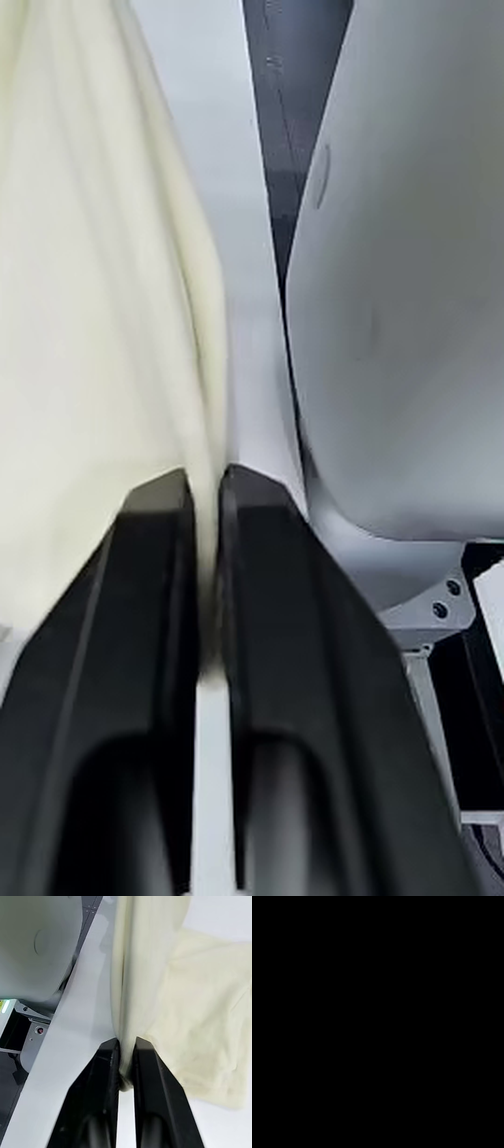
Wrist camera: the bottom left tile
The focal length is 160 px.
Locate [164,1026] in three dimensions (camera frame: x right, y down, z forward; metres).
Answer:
(0.048, 0.005, 0.200)

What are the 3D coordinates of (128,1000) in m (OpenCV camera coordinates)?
(0.001, -0.011, 0.081)

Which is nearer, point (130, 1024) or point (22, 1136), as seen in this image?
point (130, 1024)

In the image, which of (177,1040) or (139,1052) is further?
(177,1040)

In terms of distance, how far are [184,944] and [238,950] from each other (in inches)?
3.16

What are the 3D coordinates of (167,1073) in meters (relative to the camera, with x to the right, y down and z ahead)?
(0.017, 0.022, 0.065)

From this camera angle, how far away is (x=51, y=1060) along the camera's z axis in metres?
0.20

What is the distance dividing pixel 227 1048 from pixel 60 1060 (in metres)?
0.21

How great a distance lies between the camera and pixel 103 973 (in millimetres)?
229

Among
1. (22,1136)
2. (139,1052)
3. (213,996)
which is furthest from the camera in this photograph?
(213,996)

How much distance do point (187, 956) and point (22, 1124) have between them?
0.30m

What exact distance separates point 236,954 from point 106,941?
19.1 centimetres

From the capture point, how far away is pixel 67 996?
21.8cm

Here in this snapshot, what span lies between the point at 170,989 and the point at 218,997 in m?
0.07

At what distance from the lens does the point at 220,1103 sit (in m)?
0.18

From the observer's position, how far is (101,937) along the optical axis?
244mm

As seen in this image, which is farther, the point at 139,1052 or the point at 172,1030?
the point at 172,1030

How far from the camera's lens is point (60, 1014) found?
0.694 ft

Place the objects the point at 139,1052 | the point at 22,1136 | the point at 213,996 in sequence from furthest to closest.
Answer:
the point at 213,996, the point at 22,1136, the point at 139,1052

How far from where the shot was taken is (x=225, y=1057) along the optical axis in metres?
0.20

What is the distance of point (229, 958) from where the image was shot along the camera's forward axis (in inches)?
9.30

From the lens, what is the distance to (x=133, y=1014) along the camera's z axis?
0.267 feet

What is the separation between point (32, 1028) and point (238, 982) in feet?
2.69
